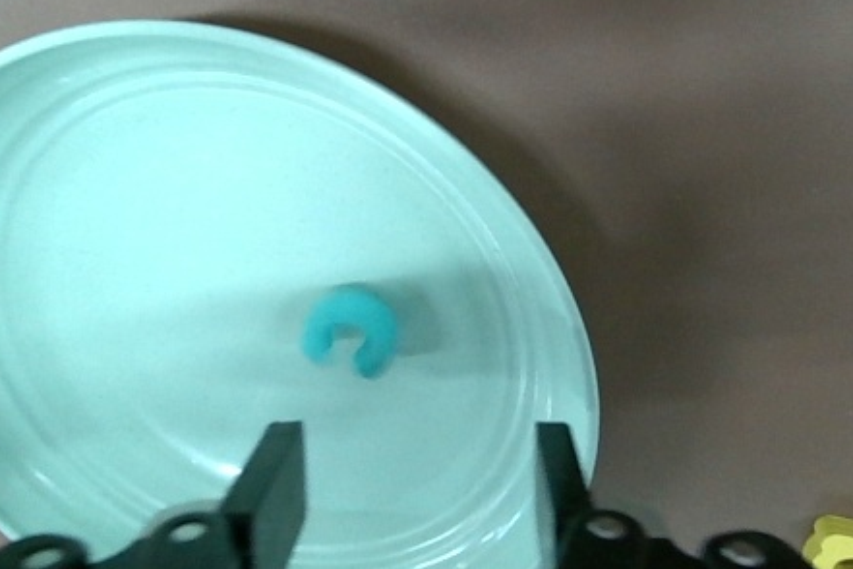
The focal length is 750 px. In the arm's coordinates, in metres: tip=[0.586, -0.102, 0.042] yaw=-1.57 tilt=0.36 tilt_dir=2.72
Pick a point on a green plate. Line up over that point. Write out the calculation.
Green plate: pixel (35, 190)
Where the gripper would land: (445, 356)
Gap right in the image ≈ -0.108 m
Gap up in the image ≈ 0.043 m
Image right, in the arm's axes = (cos(yaw), sin(yaw)) = (cos(-1.57), sin(-1.57)) = (0.001, -1.000)
Image up, in the arm's axes = (-sin(yaw), cos(yaw)) = (1.000, 0.001)
Move = gap right × image right + gap up × image up = -0.108 × (0.001, -1.000) + 0.043 × (1.000, 0.001) = (0.043, 0.108) m
Goal = tip + move = (0.586, -0.102) + (0.043, 0.108) = (0.629, 0.006) m
Distance to move = √(0.043² + 0.108²) = 0.116 m
Already lined up (within 0.02 m)? 0.116 ≥ 0.02, so no
